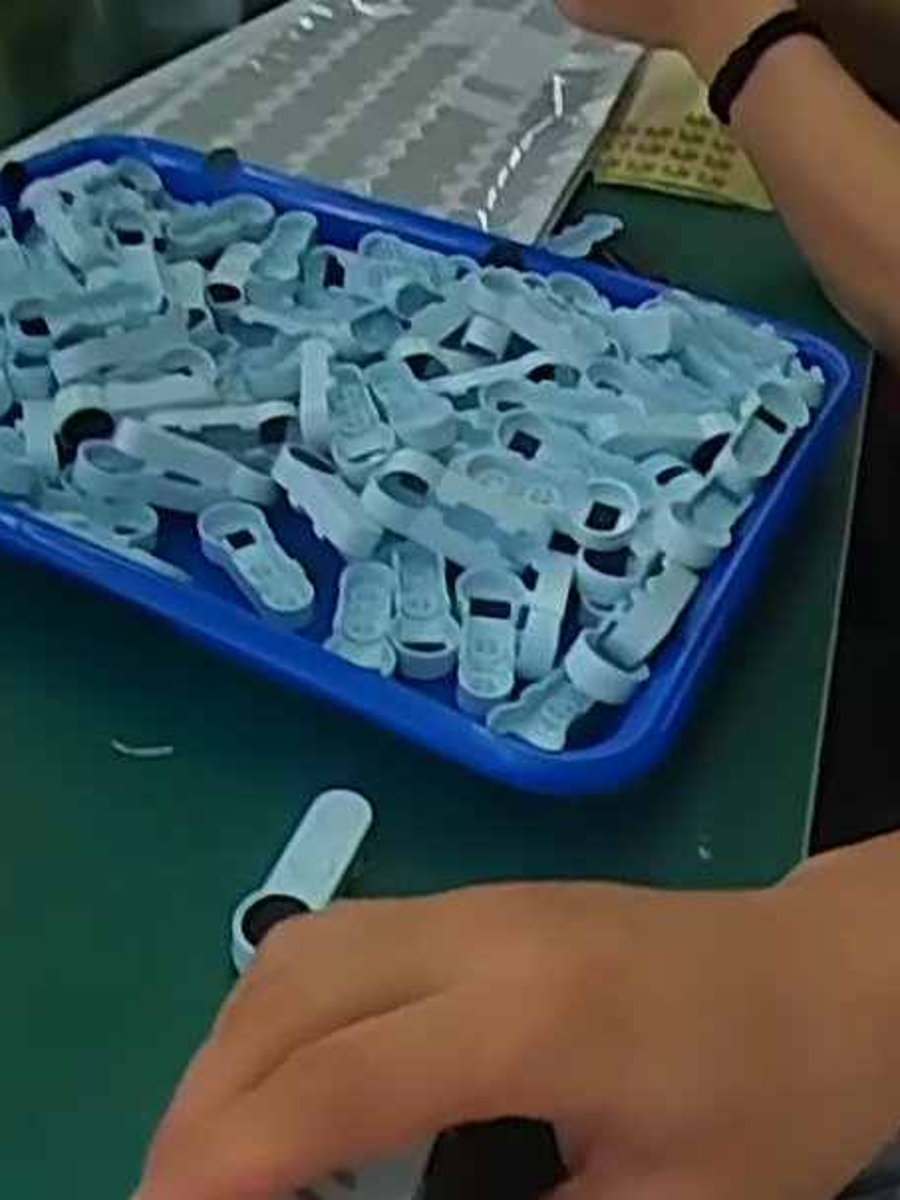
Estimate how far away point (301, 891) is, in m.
0.292
